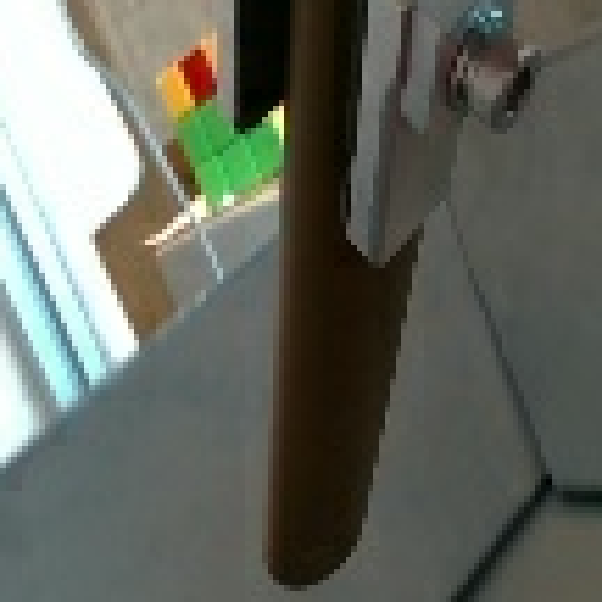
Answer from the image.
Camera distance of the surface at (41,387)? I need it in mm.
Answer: 543
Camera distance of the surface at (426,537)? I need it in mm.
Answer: 452
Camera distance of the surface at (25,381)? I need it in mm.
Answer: 547
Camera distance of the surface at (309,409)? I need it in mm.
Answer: 182
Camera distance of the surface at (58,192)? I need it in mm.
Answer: 555
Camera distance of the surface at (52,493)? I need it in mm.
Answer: 450
